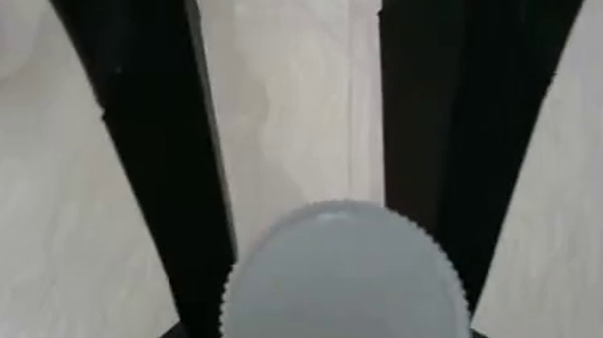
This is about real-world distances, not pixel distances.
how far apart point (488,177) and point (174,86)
38 mm
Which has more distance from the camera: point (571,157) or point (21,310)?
point (571,157)
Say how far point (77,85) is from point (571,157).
248 mm
